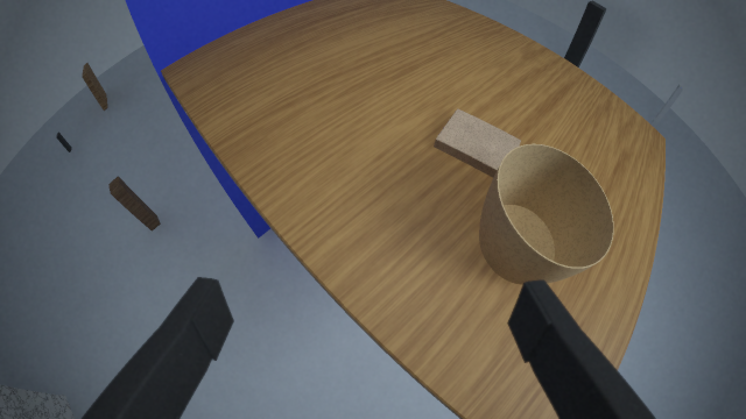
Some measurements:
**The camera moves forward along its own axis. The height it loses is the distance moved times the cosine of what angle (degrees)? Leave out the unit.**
31

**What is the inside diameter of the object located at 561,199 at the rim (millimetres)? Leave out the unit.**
139

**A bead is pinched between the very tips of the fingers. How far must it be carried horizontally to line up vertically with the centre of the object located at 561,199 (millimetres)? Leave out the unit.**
215

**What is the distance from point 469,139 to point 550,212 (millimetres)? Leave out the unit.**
151

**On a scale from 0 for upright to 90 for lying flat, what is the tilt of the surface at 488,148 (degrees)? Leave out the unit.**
90

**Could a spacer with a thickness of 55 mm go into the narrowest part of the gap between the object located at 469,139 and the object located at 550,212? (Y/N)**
N.

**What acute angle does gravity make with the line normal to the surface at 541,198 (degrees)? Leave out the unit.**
75

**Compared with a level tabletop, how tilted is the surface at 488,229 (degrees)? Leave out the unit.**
82

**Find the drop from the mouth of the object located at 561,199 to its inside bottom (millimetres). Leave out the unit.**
97

